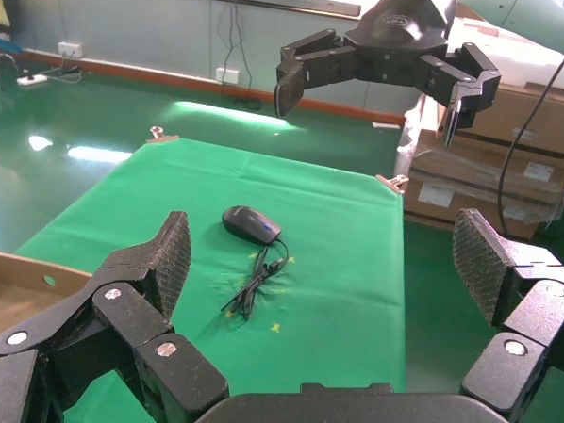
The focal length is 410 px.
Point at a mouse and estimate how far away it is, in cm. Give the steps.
Location: (251, 223)
Endpoints: (225, 212), (277, 238)
Size in the image = √((277 - 225)² + (238 - 212)²) = 58 px
Actual size ≈ 10.3 cm
Depth = focal length × actual size / size in the image = 410 × 10.3 / 58 = 72.8 cm
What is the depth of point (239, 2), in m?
2.820
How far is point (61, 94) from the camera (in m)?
3.022
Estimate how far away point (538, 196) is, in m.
1.802
